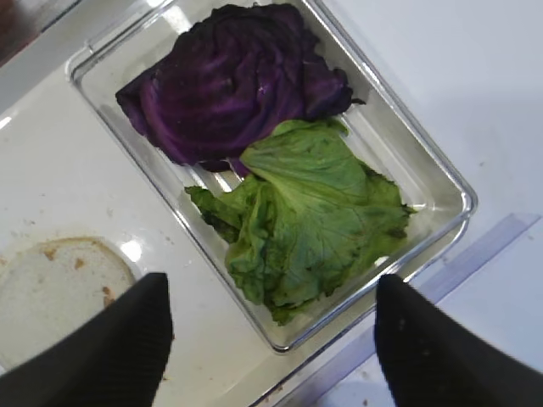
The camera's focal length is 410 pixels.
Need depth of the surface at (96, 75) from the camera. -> Close to 27.5 cm.
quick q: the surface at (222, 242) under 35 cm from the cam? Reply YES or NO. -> YES
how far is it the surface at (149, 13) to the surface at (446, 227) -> It's about 23.9 cm.
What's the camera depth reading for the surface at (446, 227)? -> Around 26.7 cm.
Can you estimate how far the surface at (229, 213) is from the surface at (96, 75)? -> About 13.0 cm apart.
